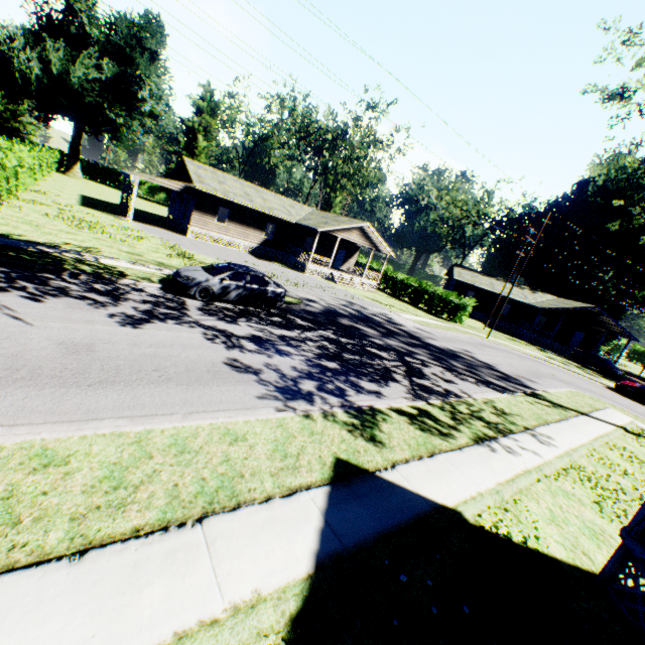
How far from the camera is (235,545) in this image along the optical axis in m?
4.12

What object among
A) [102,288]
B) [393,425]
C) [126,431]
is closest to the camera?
[126,431]

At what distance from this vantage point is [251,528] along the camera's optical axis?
174 inches

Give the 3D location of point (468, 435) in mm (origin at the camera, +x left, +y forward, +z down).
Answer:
(-4223, 9352, 3288)

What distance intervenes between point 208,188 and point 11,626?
96.7 feet

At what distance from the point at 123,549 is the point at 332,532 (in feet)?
8.86

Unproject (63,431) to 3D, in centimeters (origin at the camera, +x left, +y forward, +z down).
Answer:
(392, 489, 166)

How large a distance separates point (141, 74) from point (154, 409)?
55001 millimetres

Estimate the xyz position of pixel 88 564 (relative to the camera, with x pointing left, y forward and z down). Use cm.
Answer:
(248, 342, 257)

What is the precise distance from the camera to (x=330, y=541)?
4621 millimetres

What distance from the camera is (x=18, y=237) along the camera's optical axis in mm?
13375

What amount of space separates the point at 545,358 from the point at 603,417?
53.0 ft

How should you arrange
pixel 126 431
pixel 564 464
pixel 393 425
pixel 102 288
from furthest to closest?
1. pixel 102 288
2. pixel 564 464
3. pixel 393 425
4. pixel 126 431

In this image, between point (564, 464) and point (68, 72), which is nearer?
point (564, 464)

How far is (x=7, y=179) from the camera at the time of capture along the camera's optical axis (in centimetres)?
1773

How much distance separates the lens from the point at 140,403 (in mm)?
6230

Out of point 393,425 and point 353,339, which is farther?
point 353,339

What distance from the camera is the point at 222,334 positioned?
10758mm

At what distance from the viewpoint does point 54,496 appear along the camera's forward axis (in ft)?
13.0

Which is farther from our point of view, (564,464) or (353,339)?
(353,339)

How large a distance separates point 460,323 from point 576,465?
2482 cm

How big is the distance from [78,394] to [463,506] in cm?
758

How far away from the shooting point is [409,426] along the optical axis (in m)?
8.70
